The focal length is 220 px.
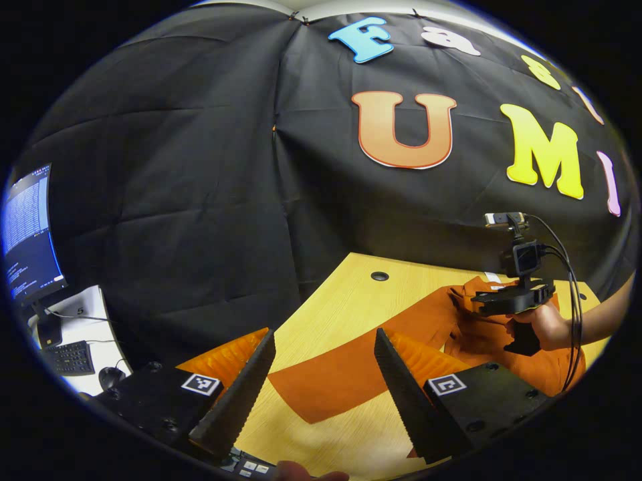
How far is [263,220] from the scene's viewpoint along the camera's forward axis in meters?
0.67

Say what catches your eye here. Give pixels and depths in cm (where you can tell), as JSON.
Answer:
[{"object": "lit monitor", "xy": [27, 234]}, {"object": "keyboard", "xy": [71, 358]}, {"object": "wooden table", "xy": [338, 300], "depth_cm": 46.2}]

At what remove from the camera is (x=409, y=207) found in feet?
1.87

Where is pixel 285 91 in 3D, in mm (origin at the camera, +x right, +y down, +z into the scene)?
(-127, -580, 555)

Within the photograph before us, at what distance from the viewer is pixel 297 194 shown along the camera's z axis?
2.262 feet

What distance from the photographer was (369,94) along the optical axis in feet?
1.59

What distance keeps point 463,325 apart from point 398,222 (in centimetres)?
38.4

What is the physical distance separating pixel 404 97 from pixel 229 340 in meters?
1.09

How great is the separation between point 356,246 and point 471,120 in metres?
0.59

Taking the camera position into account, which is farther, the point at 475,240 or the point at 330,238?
the point at 330,238

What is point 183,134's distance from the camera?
0.46 metres

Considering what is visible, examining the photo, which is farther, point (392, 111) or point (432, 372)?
point (392, 111)

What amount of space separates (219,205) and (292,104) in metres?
0.44

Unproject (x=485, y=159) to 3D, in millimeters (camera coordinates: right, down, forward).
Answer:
(446, -256, 416)

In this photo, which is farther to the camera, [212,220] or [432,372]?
[212,220]

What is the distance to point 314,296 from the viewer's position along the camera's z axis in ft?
1.57

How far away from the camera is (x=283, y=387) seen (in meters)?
0.24

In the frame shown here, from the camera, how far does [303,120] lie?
0.58 metres
